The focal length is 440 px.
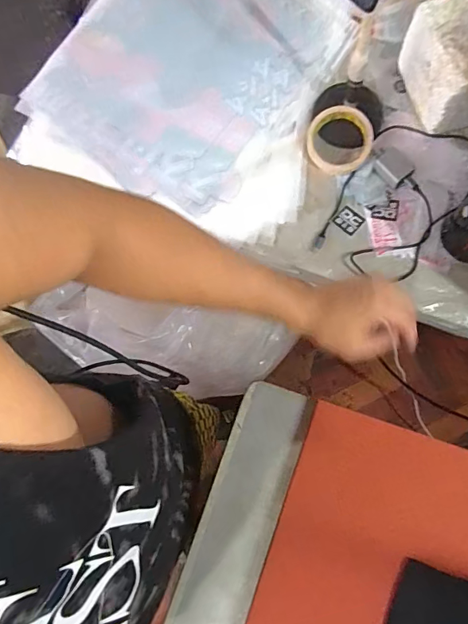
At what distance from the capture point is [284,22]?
74.2 centimetres

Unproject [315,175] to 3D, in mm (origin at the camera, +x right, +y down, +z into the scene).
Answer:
(133, -209, 687)

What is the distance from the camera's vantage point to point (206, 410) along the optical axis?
73.0 cm

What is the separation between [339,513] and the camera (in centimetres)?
44.4

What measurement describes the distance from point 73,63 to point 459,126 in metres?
0.62

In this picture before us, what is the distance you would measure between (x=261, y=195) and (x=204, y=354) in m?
0.28

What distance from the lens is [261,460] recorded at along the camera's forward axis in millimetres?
467

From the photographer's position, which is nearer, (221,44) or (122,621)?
(122,621)

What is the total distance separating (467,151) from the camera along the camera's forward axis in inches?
26.25

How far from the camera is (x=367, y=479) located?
1.462 ft

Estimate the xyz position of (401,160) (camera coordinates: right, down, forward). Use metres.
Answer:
(0.262, -0.228, 0.662)

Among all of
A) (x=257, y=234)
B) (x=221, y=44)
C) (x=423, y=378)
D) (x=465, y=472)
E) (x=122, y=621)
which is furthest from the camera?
(x=423, y=378)

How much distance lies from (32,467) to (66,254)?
16.1 centimetres

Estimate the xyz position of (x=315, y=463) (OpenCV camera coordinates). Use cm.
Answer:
(9.1, 16.5, 45.8)

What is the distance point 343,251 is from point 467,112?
28.2 cm

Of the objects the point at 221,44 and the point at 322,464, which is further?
the point at 221,44

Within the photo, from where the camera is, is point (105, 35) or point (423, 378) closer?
point (105, 35)

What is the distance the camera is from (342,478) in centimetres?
45.1

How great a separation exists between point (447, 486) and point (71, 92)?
2.532 feet

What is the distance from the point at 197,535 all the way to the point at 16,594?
0.973 ft

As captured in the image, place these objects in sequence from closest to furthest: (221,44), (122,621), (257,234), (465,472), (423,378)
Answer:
(122,621) → (465,472) → (257,234) → (221,44) → (423,378)

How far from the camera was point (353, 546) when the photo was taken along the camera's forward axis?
43.5cm

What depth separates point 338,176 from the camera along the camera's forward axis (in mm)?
680
